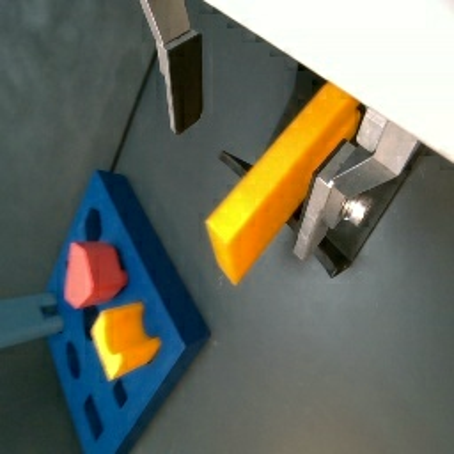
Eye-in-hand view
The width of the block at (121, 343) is 51 mm.
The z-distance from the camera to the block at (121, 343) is 294 mm.
